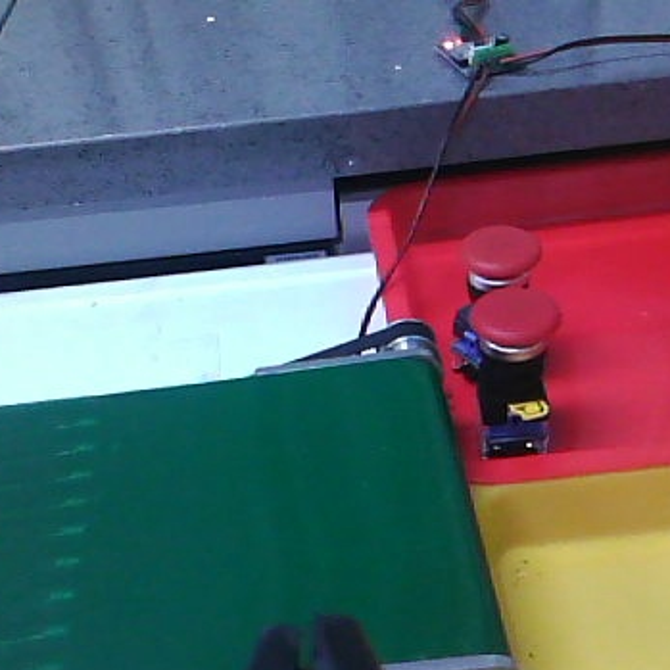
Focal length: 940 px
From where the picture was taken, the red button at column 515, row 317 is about 40.0 centimetres away.
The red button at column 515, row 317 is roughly 3.7 centimetres across.
